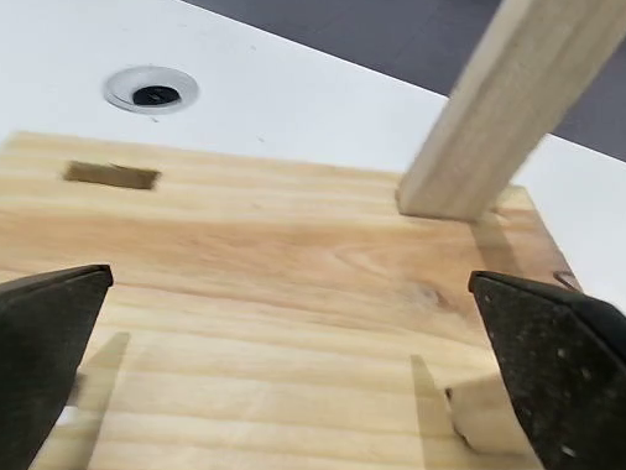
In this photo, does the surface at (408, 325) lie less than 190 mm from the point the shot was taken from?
Yes.

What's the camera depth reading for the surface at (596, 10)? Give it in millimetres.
119 mm.

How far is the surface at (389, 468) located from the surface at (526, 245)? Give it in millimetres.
125 mm.

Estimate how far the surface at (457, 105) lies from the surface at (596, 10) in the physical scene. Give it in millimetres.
45 mm.

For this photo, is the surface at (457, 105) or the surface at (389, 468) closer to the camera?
The surface at (389, 468).

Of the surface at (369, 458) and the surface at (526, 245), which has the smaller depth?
The surface at (369, 458).

